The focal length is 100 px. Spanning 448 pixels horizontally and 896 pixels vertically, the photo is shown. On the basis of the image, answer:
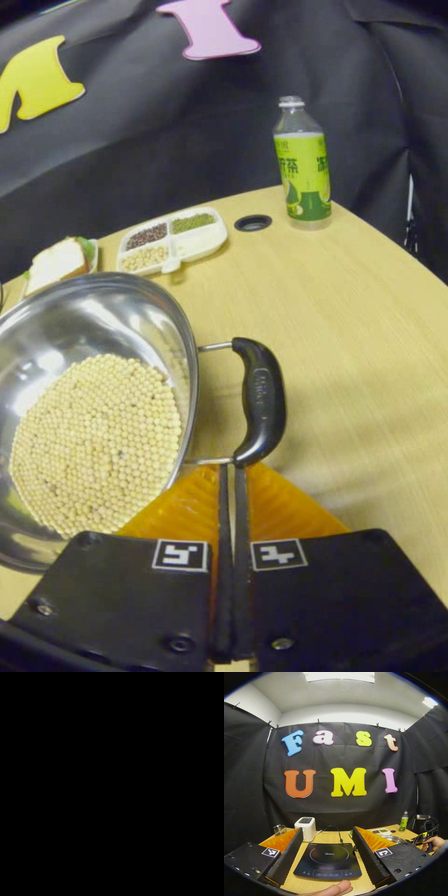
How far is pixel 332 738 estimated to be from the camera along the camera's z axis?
0.974 m

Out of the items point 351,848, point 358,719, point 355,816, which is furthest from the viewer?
point 358,719

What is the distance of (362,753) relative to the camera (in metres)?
0.957

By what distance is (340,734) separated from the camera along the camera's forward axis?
981 mm

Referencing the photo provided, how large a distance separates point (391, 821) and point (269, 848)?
1125mm

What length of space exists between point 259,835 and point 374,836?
3.338ft

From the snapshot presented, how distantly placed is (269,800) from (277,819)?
221 mm

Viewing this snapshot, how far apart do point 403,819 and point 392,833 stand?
15.7 cm

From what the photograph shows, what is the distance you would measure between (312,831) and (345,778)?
59.4 centimetres

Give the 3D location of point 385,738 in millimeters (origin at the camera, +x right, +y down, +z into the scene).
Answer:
(609, -625, 980)

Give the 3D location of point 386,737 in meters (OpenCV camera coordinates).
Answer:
(0.632, -0.642, 0.983)

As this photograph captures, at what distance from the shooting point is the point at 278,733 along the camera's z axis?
96.4 centimetres

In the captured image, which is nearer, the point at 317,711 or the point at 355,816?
the point at 355,816

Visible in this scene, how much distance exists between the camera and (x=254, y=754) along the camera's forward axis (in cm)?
68.5

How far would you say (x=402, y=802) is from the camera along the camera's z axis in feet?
2.974

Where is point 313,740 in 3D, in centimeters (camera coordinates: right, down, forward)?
(-24.1, -53.8, 96.0)

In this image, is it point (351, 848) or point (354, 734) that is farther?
point (354, 734)

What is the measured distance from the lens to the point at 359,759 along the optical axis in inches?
37.40

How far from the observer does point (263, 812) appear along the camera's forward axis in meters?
0.718

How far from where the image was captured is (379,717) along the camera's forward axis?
140.4 centimetres

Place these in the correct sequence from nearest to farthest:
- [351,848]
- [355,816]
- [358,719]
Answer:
[351,848], [355,816], [358,719]

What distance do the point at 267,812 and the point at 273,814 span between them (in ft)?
0.246
